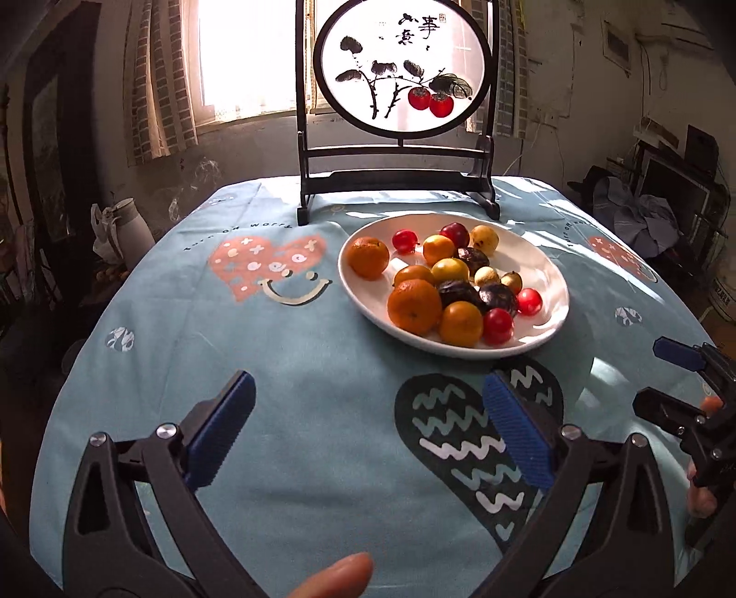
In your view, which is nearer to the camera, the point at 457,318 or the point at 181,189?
the point at 457,318

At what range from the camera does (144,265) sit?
1.053 ft

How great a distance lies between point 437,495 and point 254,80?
4.066ft

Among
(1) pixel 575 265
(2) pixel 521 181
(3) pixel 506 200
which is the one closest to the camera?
(1) pixel 575 265

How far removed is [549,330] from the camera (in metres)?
0.206

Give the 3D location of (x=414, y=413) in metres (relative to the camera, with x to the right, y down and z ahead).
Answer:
(0.034, 0.090, 0.195)

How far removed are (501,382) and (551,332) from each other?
5.74 inches

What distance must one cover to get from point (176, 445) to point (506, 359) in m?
0.243

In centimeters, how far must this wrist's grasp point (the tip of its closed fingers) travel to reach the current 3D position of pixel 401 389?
9.2

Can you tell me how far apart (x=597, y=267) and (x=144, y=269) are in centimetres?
67.3

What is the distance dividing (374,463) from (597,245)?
504 mm

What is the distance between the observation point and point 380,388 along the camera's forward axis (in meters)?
0.210

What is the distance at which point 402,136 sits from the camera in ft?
1.442

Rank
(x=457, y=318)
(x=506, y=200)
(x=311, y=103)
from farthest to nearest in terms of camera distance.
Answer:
(x=311, y=103)
(x=506, y=200)
(x=457, y=318)

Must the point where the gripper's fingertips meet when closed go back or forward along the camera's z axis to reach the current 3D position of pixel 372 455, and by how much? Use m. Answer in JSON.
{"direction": "forward", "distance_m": 0.037}

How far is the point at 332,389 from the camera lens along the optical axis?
0.208m

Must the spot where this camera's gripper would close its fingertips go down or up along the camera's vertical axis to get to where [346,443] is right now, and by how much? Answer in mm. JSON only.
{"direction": "down", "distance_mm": 70}

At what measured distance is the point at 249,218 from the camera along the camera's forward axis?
0.450m

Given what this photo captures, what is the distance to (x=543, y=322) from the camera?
0.795ft

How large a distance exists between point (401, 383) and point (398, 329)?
4.5 cm

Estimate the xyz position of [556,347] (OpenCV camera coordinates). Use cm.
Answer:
(18.7, 5.6, 23.2)

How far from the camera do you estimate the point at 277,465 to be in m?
0.157

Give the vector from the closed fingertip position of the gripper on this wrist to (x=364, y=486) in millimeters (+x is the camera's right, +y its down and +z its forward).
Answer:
(-2, 90, 19)

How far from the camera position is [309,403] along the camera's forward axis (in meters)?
0.198

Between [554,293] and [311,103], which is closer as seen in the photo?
[554,293]

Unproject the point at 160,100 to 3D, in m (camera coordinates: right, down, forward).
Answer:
(-0.781, -0.718, 0.657)

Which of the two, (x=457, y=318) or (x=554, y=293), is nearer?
(x=457, y=318)
